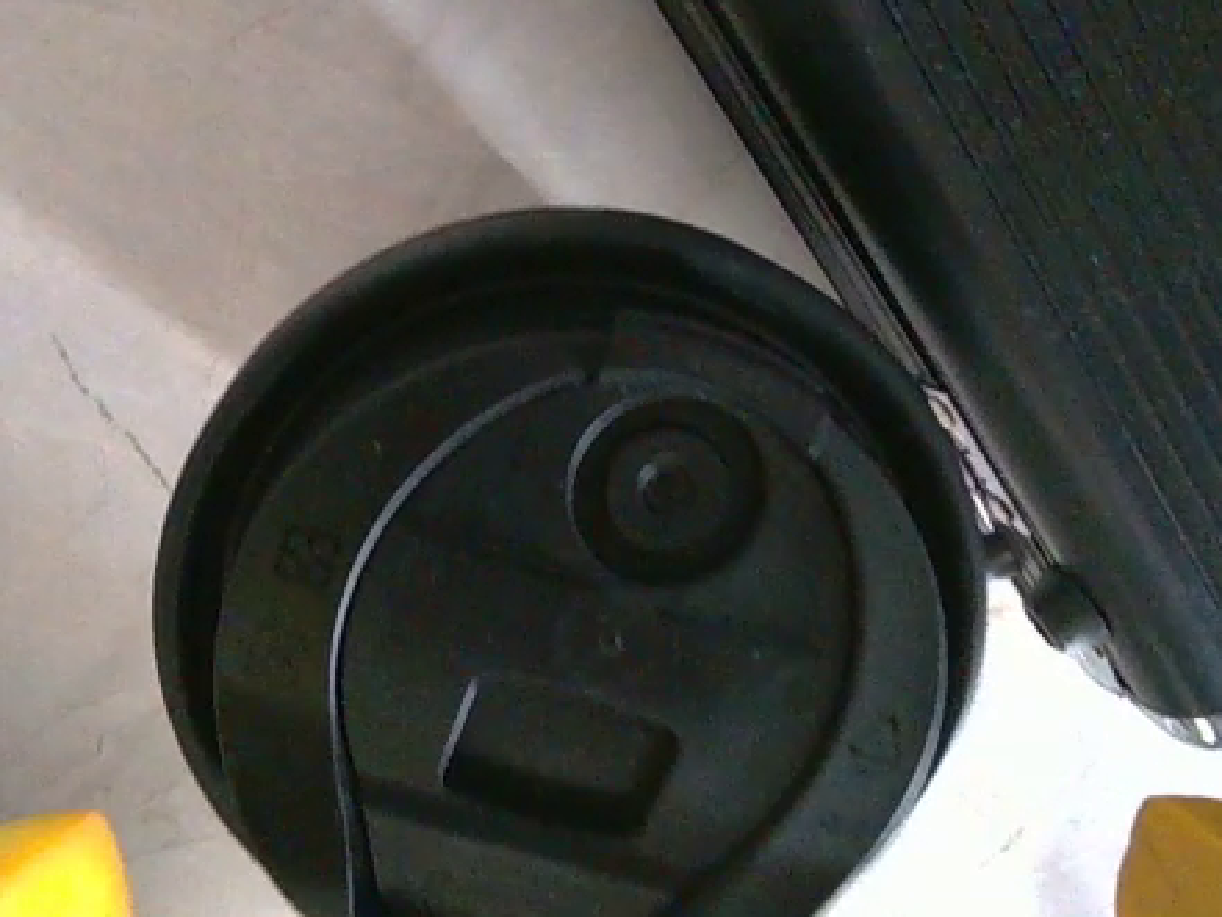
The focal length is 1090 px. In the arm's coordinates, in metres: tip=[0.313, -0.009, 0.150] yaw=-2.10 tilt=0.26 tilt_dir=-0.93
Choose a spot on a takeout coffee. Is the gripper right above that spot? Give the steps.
Takeout coffee: pixel (574, 624)
Spot straight below the gripper: (598, 755)
Offset right in the image ≈ -0.003 m
Offset up in the image ≈ 0.015 m
Image right, in the arm's axes = (cos(yaw), sin(yaw)) = (cos(-2.10), sin(-2.10)) = (-0.505, -0.863)
Image up, in the arm's axes = (-sin(yaw), cos(yaw)) = (0.863, -0.505)
Move = offset right × image right + offset up × image up = -0.003 × (-0.505, -0.863) + 0.015 × (0.863, -0.505) = (0.014, -0.005) m
Target = tip + move = (0.313, -0.009) + (0.014, -0.005) = (0.327, -0.014) m
Distance to move = √(0.014² + (-0.005)²) = 0.015 m
Lined up (within 0.02 m)? 0.015 < 0.02, so yes
